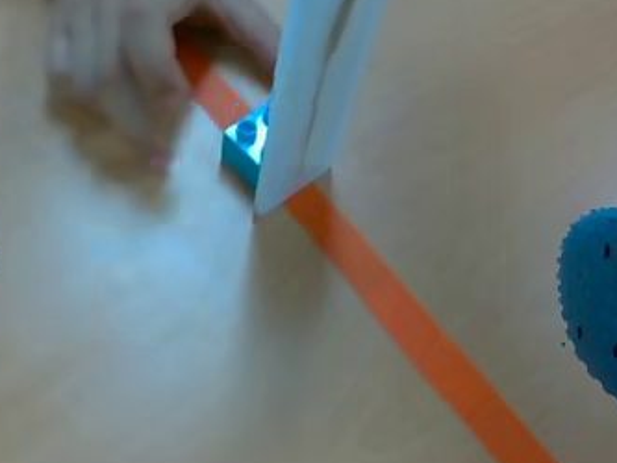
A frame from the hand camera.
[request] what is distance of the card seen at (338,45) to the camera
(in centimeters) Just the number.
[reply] 25.9
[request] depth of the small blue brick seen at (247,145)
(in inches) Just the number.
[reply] 12.4
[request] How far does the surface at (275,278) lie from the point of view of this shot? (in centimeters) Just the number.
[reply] 30.9
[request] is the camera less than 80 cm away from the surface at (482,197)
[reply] Yes.
